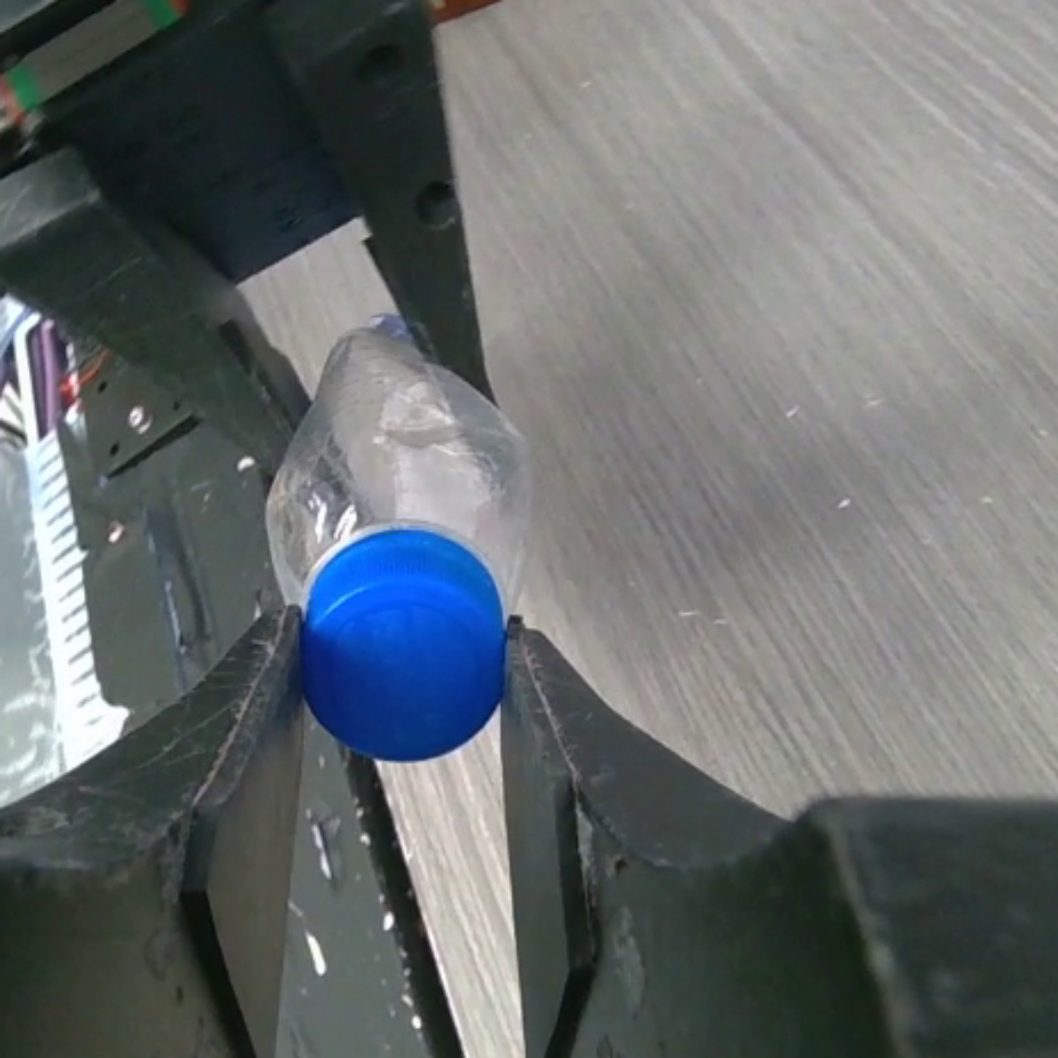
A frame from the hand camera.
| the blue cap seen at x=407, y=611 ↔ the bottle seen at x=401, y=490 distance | 1.3 in |
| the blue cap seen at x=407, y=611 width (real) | 1.1 in |
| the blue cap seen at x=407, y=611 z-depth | 5.3 in |
